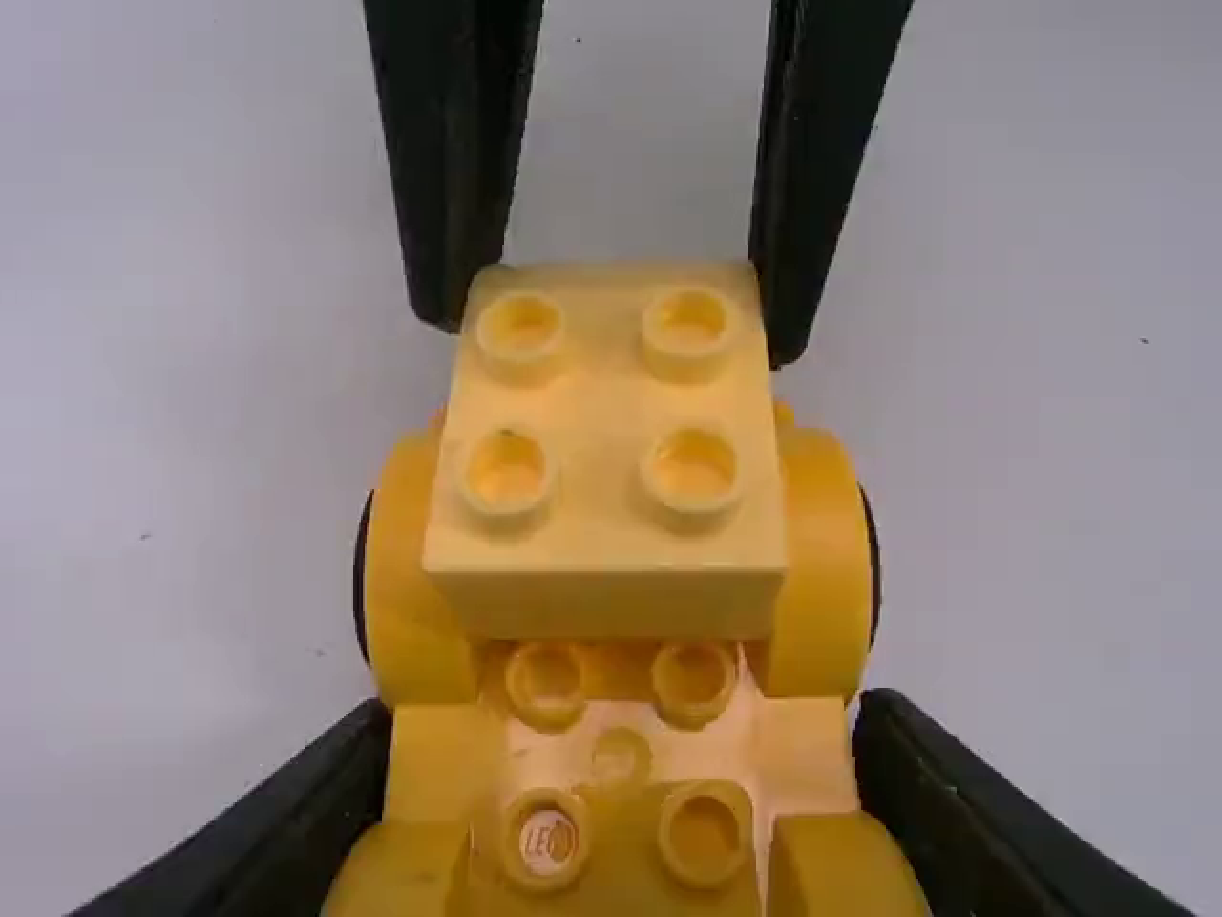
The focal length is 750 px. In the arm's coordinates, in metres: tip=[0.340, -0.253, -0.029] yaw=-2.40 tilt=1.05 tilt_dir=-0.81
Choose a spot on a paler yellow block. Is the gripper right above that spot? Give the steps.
Paler yellow block: pixel (604, 413)
Going straight down, the gripper lands at: (631, 736)
Offset right in the picture ~ -0.001 m
Offset up in the picture ~ 0.025 m
Picture right, in the arm's axes = (cos(yaw), sin(yaw)) = (cos(-2.40), sin(-2.40)) = (-0.737, -0.675)
Picture up, in the arm's axes = (-sin(yaw), cos(yaw)) = (0.675, -0.737)
Move = offset right * picture right + offset up * picture up = -0.001 * (-0.737, -0.675) + 0.025 * (0.675, -0.737) = (0.018, -0.018) m
Goal = tip + move = (0.340, -0.253) + (0.018, -0.018) = (0.358, -0.271) m
Length of the move = sqrt(0.018**2 + (-0.018)**2) = 0.025 m
Lined up (within 0.02 m)? 0.025 >= 0.02, so no
